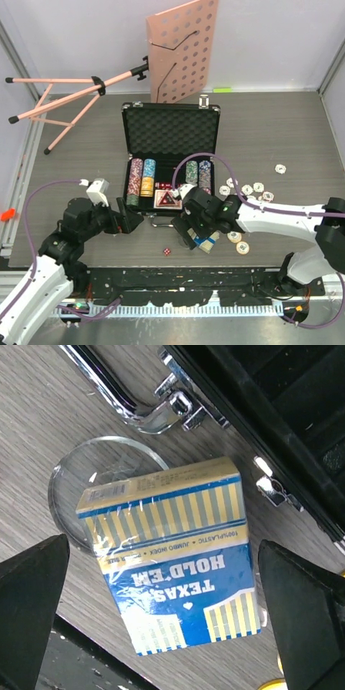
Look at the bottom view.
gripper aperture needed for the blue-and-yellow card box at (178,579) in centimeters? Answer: 6.5
